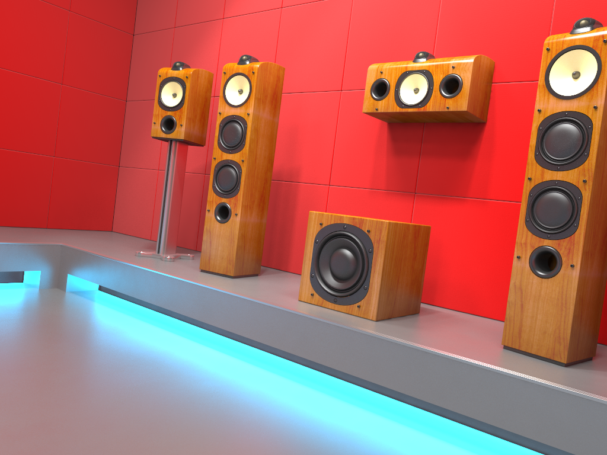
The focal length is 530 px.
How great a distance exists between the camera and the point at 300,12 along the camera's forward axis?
295 cm

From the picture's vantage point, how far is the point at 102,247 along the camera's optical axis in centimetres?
298

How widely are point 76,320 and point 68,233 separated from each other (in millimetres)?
1362

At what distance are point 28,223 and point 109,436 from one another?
269cm

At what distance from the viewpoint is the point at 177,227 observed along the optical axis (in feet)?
9.59

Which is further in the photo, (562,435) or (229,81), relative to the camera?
(229,81)

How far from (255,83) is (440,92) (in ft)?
2.71

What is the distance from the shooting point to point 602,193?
5.17 feet

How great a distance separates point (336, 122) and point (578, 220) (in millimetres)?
1474

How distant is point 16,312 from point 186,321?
2.43 feet

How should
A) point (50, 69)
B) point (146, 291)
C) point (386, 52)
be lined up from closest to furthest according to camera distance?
point (146, 291)
point (386, 52)
point (50, 69)

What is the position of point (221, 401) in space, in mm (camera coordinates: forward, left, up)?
(1611, 252, -533)

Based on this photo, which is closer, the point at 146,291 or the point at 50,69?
the point at 146,291

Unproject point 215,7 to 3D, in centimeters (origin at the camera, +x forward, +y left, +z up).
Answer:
(341, 57, 142)

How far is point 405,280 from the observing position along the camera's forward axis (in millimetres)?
2005

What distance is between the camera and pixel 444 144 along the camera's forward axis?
7.82ft

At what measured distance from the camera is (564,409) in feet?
4.31

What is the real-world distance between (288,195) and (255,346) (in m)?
0.99

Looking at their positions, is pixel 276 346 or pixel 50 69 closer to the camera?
pixel 276 346

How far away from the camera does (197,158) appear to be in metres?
3.45

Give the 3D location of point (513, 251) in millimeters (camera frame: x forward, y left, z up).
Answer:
(2175, -869, -99)

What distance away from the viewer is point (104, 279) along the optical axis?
2.64 metres

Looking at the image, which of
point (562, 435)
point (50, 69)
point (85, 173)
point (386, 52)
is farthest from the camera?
point (85, 173)
